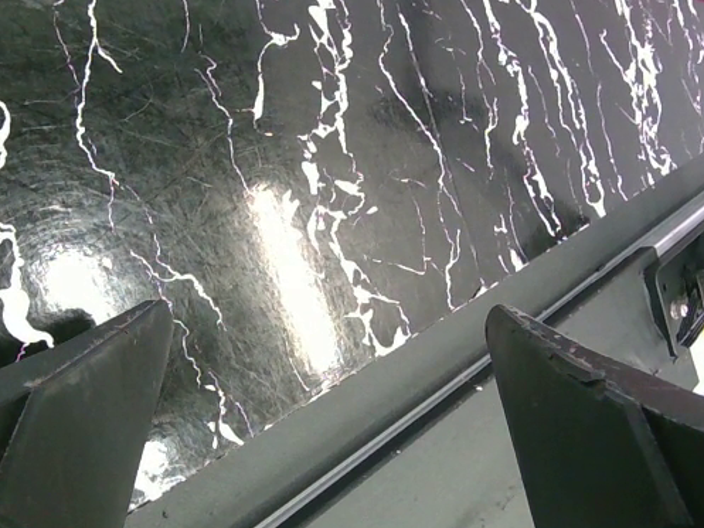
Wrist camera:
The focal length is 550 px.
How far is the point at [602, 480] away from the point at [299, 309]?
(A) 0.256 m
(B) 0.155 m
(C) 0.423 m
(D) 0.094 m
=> B
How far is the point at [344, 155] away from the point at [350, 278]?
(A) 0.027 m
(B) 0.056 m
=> B
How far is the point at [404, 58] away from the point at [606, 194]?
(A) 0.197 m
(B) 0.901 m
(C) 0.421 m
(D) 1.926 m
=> A
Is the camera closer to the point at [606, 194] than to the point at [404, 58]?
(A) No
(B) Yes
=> A
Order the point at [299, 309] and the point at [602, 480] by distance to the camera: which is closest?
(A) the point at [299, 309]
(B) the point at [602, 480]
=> B
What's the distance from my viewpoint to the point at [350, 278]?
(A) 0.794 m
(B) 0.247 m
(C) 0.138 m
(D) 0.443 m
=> B
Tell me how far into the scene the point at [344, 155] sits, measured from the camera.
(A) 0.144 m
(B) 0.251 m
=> B
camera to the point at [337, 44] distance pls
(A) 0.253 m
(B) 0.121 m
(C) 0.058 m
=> A
